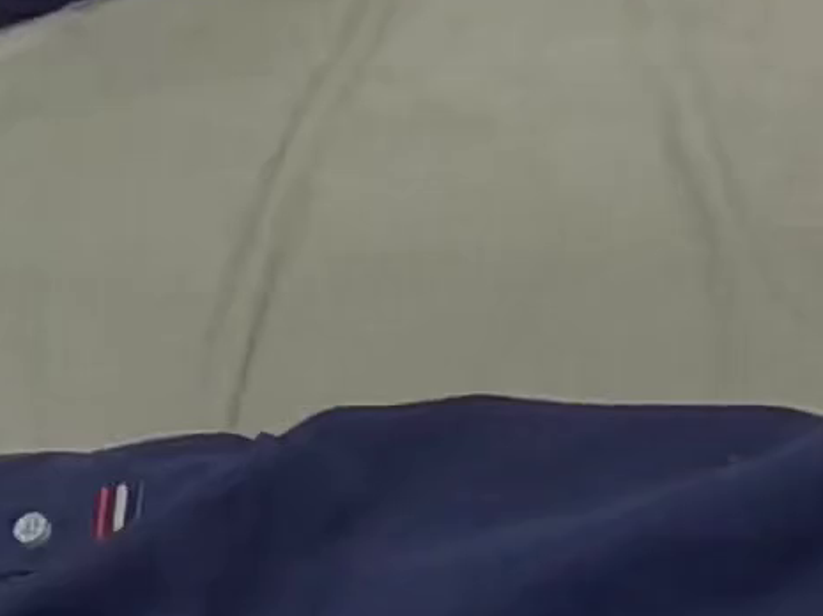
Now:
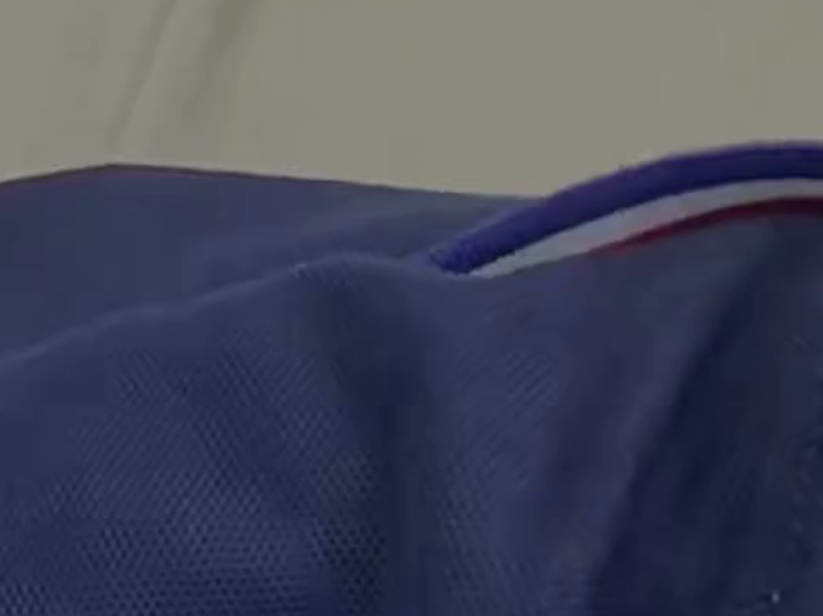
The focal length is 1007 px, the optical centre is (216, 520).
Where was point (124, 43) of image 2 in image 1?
[183, 359]
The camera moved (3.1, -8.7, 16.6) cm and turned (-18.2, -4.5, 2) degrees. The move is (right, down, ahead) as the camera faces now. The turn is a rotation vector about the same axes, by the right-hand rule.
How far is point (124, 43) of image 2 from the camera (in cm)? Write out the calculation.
Match in image 1: (183, 359)
Lens distortion: too large to triangulate
Estimated depth ≈ 19.1 cm
